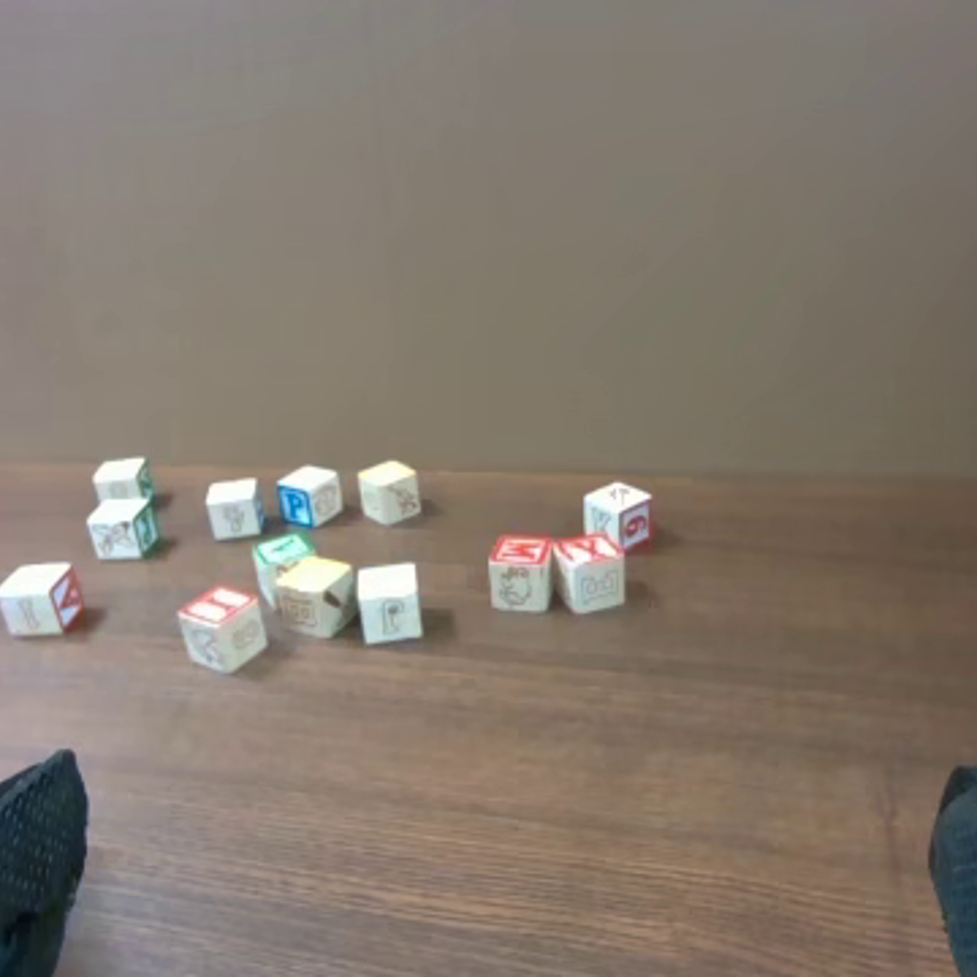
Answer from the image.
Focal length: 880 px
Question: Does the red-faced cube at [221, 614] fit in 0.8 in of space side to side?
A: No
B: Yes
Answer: A

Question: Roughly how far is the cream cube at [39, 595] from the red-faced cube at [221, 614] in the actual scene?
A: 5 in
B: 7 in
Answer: A

